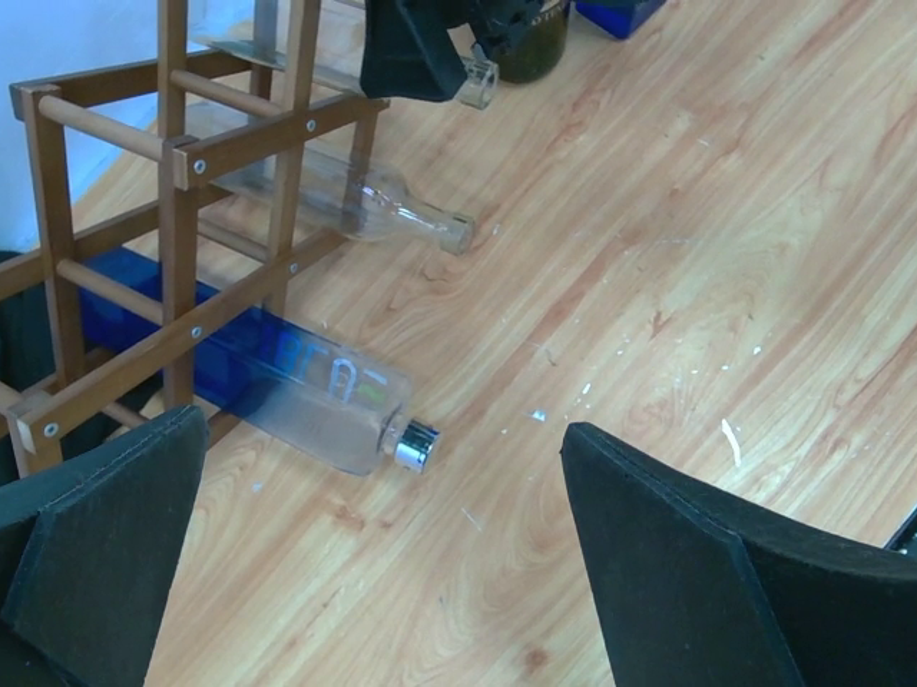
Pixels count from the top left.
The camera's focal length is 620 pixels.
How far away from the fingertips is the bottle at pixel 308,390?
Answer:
Roughly 10.7 inches.
